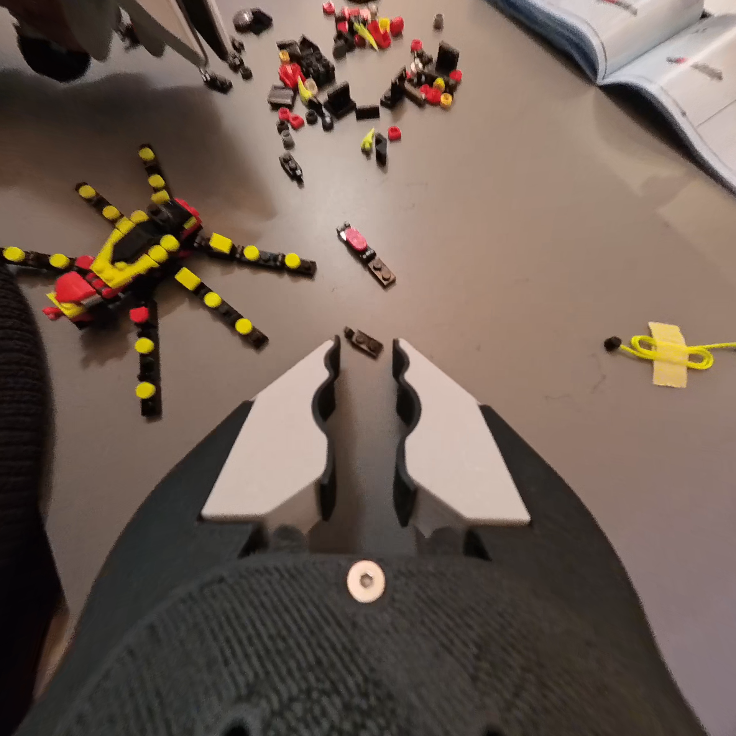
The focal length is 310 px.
Camera-to-pixel <309, 416> range, in millimetres? Reply in plain English. Pixel <309, 416> sits 88 mm from the camera.
What's the 3D distance the grey table at <518, 239> to the small black plate at <368, 345>, in millimetres? Reply in plain English. A straight line from the grey table at <518, 239> to the small black plate at <368, 345> would be 111 mm long.
Checking: how far is the grey table at <518, 239> from my camera right now, in millimetres? Reply in plain English. In camera coordinates, the grey table at <518, 239> has a depth of 182 mm.
When you look at this photo, can you tell me which of the two, pixel <210, 535> or the small black plate at <368, 345>, is positioned farther away from the camera that took it? Reply in plain English. In this photo, of pixel <210, 535> and the small black plate at <368, 345>, the more distant one is the small black plate at <368, 345>.
